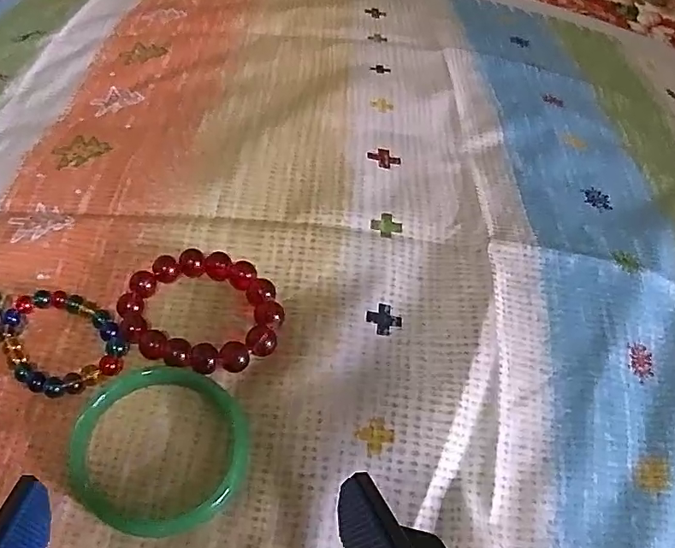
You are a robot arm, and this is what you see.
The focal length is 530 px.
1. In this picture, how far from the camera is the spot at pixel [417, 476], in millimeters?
About 194 mm from the camera.
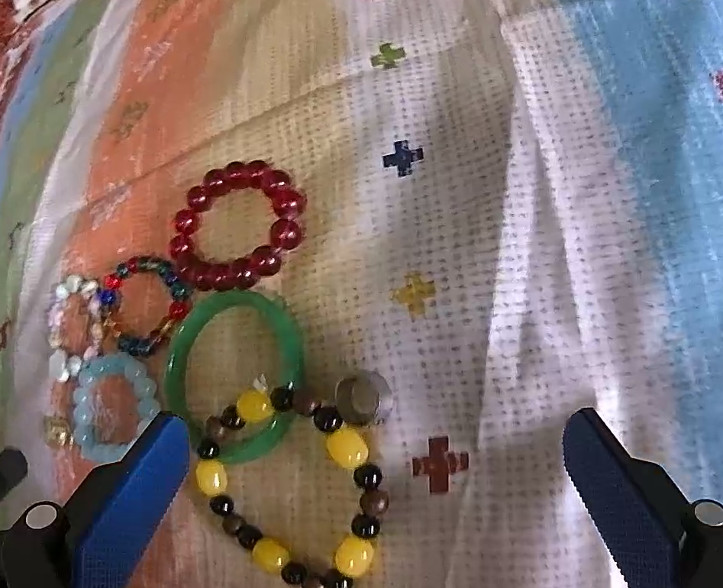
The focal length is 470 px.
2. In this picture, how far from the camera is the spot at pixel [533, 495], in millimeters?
About 128 mm from the camera.
